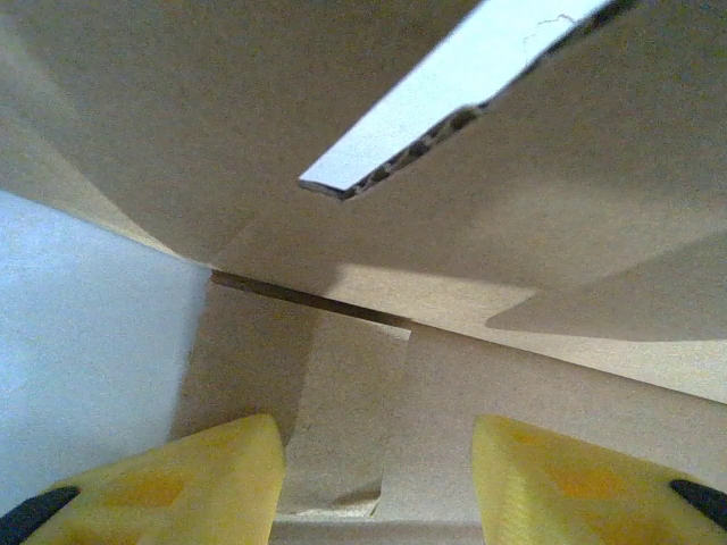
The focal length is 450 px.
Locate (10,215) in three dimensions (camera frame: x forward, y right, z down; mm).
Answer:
(81, -65, -10)

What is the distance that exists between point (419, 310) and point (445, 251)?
0.125 ft

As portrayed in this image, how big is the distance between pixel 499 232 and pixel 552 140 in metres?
0.019

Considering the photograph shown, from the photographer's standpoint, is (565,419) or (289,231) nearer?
(289,231)

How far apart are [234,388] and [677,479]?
7.9 cm

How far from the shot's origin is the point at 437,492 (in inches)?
4.52

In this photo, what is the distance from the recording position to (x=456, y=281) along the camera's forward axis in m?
0.078

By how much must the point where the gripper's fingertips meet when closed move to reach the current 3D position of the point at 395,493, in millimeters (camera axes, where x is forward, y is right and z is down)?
(17, 6, 20)

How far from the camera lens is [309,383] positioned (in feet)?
0.331

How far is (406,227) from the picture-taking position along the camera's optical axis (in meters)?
0.061

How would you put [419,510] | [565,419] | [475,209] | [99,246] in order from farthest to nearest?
[565,419], [419,510], [99,246], [475,209]

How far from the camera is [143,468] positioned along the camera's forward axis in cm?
7.0

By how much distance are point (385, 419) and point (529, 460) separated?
0.045m

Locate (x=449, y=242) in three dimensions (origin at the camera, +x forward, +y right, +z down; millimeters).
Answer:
(63, 12, -4)

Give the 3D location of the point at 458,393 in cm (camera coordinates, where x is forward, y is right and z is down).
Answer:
(12.0, 2.5, 3.3)

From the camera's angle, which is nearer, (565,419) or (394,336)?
(394,336)

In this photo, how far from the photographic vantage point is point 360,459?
105 millimetres

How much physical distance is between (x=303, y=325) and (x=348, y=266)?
2.7cm

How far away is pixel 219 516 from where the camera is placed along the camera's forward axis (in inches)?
2.54

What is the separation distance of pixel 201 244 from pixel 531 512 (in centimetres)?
7.1

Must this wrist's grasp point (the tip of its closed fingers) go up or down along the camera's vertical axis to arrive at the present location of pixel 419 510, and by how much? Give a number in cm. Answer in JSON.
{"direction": "down", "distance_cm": 2.6}

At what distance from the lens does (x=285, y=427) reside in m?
0.097

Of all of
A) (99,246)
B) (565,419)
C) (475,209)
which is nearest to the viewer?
(475,209)

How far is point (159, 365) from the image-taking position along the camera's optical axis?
9.0cm

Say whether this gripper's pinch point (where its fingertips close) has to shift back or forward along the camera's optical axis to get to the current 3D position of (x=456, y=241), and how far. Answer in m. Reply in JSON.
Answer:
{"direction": "back", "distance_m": 0.031}

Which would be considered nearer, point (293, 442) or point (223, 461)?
point (223, 461)

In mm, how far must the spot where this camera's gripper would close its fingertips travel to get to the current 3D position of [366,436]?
14
